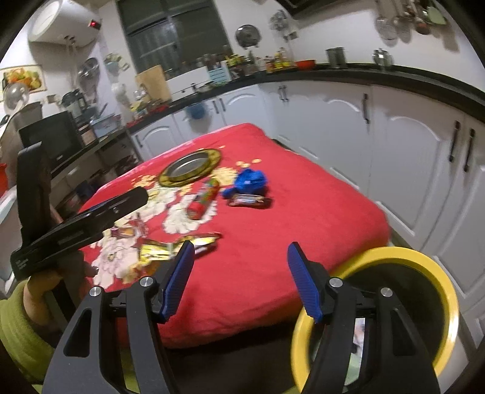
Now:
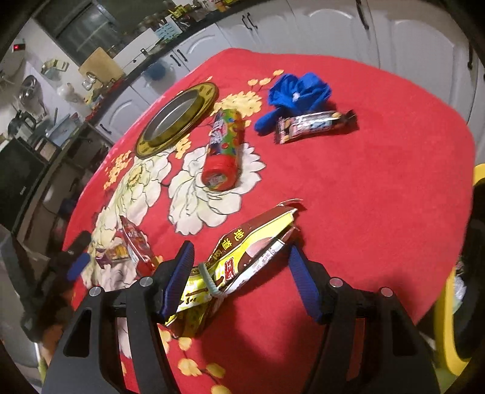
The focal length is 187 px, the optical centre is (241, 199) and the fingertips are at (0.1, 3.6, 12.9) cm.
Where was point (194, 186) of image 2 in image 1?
[181, 213]
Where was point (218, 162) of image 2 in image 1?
[195, 205]
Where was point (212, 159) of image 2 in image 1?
[193, 203]
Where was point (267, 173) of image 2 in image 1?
[215, 218]
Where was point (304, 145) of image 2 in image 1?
[238, 210]
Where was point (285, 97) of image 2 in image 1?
[241, 181]
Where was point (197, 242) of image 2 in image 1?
[171, 237]
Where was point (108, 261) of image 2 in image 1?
[117, 234]
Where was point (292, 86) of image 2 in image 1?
[247, 175]
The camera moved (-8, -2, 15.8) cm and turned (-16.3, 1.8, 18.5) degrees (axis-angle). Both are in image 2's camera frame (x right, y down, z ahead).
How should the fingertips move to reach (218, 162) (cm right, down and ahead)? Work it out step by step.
In image 1: (195, 205)
Lens distortion: small
Without the rotation = (195, 205) rotated by (16.3, -1.8, -18.5) degrees = (183, 168)
Disparity in x = 183 - 218 = -35 px
Pixels from centre = 183 - 241 = -58 px
Depth = (focal length * move right - pixels from centre * move ahead) / disparity = (187 * (-8) - (-58) * 15.8) / (-35) = (-1496 - (-916.4)) / (-35) = -579.6 / (-35) = 16.6 cm
Right of the camera = (x - centre x) * depth / focal length = (218 - 241) * 16.6 / 187 = -2.0 cm
Down from the camera = (y - centre y) * depth / focal length = (162 - 199) * 16.6 / 187 = -3.3 cm
From the fingertips = (right, down, depth) - fingertips = (-2.0, -3.3, 16.6) - (0.1, 3.6, 12.9) = (-2.1, -6.9, 3.7) cm
Between the fingers? no
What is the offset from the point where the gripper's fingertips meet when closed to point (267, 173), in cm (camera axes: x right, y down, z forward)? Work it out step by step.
In image 1: (215, 218)
Lens distortion: small
Without the rotation = (215, 218) rotated by (16.3, -1.8, -18.5) degrees = (208, 174)
Disparity in x = 208 - 267 = -59 px
Pixels from centre = 208 - 241 = -33 px
Depth = (focal length * move right - pixels from centre * move ahead) / disparity = (187 * (-8) - (-33) * 15.8) / (-59) = (-1496 - (-521.4)) / (-59) = -974.6 / (-59) = 16.5 cm
Right of the camera = (x - centre x) * depth / focal length = (267 - 241) * 16.5 / 187 = 2.3 cm
Down from the camera = (y - centre y) * depth / focal length = (173 - 199) * 16.5 / 187 = -2.3 cm
From the fingertips = (right, down, depth) - fingertips = (2.3, -2.3, 16.5) - (0.1, 3.6, 12.9) = (2.2, -5.9, 3.6) cm
Between the fingers? no
